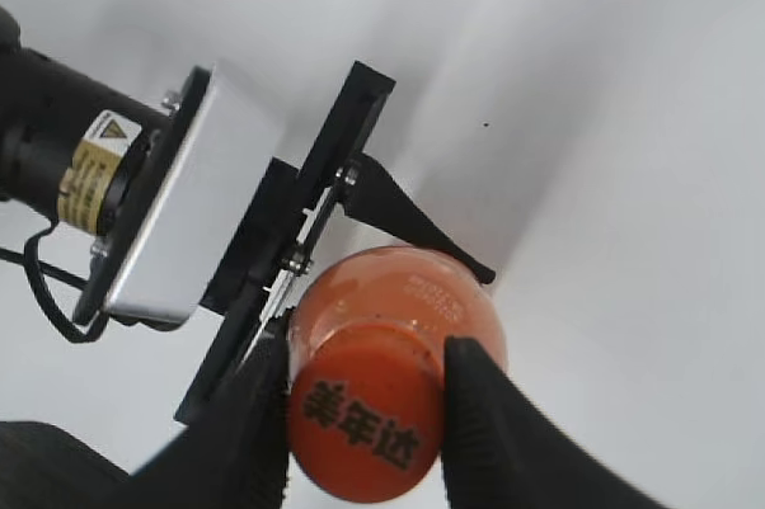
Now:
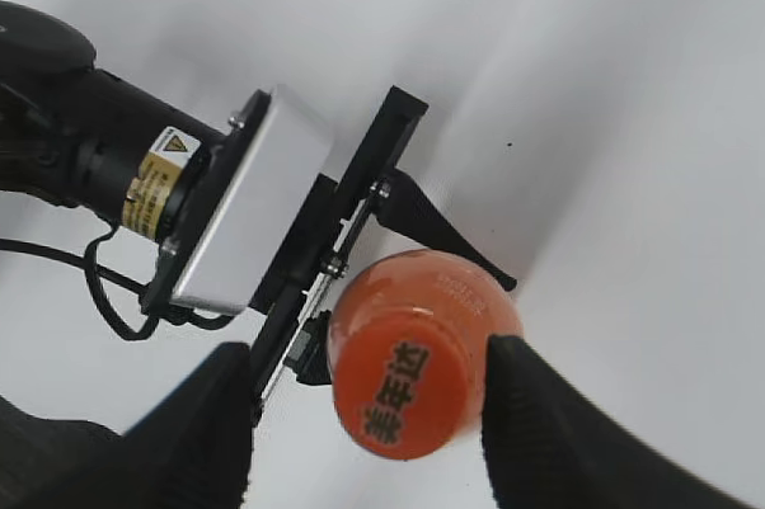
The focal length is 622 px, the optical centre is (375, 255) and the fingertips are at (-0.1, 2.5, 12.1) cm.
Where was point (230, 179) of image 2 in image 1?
[167, 170]
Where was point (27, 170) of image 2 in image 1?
out of view
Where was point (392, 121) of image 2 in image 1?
[356, 100]
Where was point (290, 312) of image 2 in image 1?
[250, 312]
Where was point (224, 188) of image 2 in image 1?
[161, 180]
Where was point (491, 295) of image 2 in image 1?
[468, 296]
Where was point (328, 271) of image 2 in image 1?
[290, 267]
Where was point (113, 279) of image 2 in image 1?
[59, 277]
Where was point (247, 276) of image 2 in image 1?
[192, 279]
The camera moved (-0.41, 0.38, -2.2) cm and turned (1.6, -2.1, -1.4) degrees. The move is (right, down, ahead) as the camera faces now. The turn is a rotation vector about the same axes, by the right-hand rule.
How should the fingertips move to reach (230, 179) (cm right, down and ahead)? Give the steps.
Same point in image 1: (167, 170)
Lens distortion: small
Without the rotation = (167, 170) rotated by (-1.6, 2.1, 1.4) degrees = (195, 184)
Shift in x = 195 - 230 = -35 px
Pixels from centre = 195 - 375 = -180 px
Depth = (focal length * move right - pixels from centre * move ahead) / shift = (622 * (-0.41) - (-180) * (-2.2)) / (-35) = (-255.02 - 396) / (-35) = -651.02 / (-35) = 18.6 cm
Right of the camera = (x - centre x) * depth / focal length = (230 - 375) * 18.6 / 622 = -4.3 cm
Down from the camera = (y - centre y) * depth / focal length = (179 - 255) * 18.6 / 622 = -2.3 cm
From the fingertips = (right, down, depth) - fingertips = (-4.3, -2.3, 18.6) - (-0.1, 2.5, 12.1) = (-4.2, -4.8, 6.5) cm
Between the fingers? no
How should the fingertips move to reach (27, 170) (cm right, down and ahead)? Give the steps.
Same point in image 1: out of view, so can't triangulate
Depth ≈ 25.5 cm
Right of the camera ≈ -14.1 cm
Down from the camera ≈ -3.5 cm
From the fingertips = (right, down, depth) - fingertips = (-14.1, -3.5, 25.5) - (-0.1, 2.5, 12.1) = (-14.0, -6.0, 13.4) cm
Between the fingers? no
